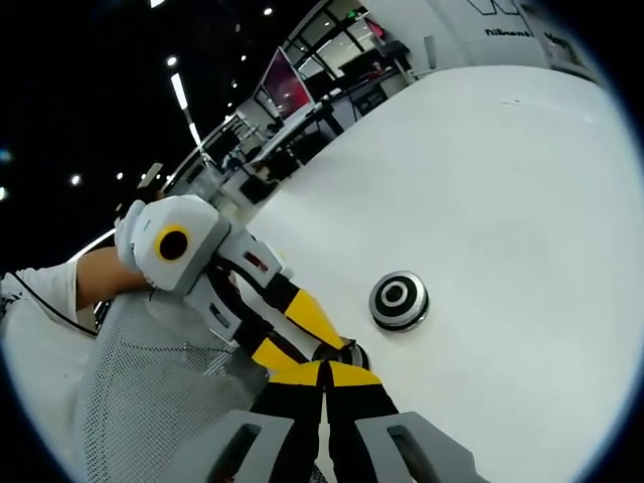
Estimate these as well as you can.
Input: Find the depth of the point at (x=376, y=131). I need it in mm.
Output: 423
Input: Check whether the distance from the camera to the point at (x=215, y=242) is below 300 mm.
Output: Yes.
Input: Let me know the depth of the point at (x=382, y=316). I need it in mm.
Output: 136
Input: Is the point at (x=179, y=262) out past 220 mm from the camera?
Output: No.
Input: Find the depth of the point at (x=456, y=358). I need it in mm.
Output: 103
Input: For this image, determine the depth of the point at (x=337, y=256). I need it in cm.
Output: 23.3
